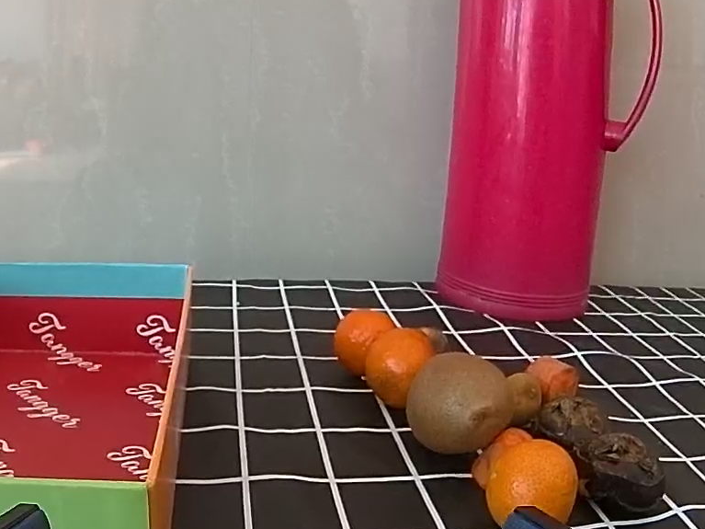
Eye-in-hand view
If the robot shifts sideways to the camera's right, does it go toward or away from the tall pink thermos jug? toward
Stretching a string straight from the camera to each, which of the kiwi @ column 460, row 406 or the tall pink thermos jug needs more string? the tall pink thermos jug
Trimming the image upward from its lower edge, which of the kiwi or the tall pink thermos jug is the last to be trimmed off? the tall pink thermos jug
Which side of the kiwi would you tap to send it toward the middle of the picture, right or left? right
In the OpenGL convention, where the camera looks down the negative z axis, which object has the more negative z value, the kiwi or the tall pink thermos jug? the tall pink thermos jug
